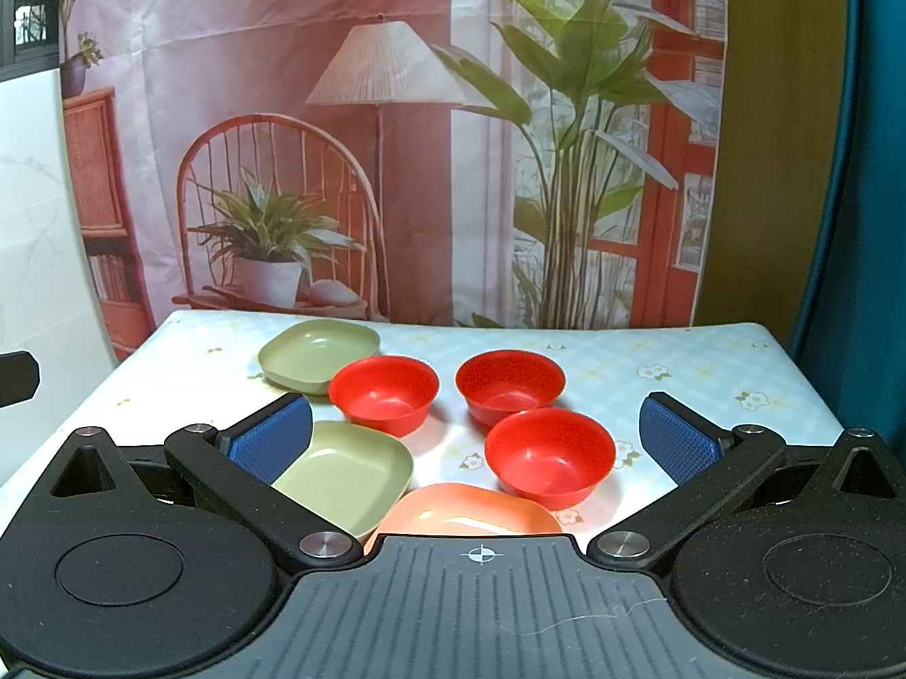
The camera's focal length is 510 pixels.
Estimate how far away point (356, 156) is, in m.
0.749
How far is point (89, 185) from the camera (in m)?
0.826
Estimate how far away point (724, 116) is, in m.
0.654
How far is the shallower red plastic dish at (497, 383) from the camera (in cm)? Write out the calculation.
Real span: about 10.9 cm
Edge pixels: (465, 397), (557, 364)
Span in pixels = sqrt((557 - 465)^2 + (397 - 364)^2) = 98 px
Distance = focal length * real span / span in pixels = 510 * 10.9 / 98 = 56.7 cm
